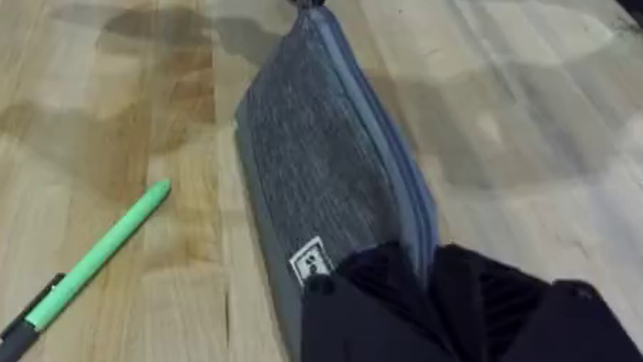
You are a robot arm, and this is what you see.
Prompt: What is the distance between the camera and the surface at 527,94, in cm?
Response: 41.0 cm

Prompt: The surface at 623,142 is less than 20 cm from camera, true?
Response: Nope

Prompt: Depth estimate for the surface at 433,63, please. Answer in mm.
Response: 432 mm

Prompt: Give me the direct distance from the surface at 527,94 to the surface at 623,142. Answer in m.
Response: 0.075 m

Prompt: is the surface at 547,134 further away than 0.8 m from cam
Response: Nope

